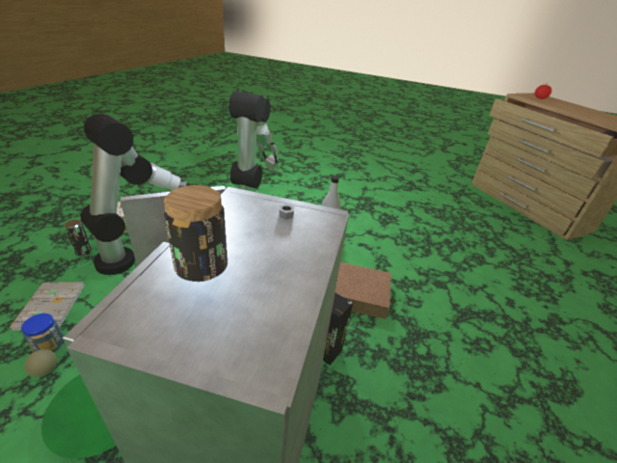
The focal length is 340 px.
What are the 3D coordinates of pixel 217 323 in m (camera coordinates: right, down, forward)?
(-0.106, 0.107, 0.398)

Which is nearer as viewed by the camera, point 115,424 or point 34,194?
point 115,424

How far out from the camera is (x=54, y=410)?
31.81 inches

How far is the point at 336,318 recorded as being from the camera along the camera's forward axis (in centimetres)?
87.8

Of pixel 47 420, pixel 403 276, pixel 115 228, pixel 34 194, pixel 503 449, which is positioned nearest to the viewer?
pixel 47 420

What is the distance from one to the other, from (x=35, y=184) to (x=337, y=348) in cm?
166.4

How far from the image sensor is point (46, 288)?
3.656ft

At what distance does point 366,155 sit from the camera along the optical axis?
91.81 inches

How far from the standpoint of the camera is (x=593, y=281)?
1.415 meters

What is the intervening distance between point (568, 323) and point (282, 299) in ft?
4.075

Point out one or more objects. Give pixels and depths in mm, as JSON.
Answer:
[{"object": "ball", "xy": [40, 363], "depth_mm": 859}, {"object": "book", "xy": [50, 302], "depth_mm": 1071}, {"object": "box", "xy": [364, 289], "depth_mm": 1176}, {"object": "jar", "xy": [42, 333], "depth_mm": 898}]

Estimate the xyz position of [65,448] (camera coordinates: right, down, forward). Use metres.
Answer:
(-0.531, 0.472, 0.747)

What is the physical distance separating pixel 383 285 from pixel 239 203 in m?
0.739

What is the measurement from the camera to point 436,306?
1220 mm

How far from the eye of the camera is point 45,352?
879 mm

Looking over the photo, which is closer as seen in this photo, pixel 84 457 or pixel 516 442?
pixel 84 457

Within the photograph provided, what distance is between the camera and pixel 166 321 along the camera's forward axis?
394 mm

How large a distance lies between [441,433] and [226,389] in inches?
29.68
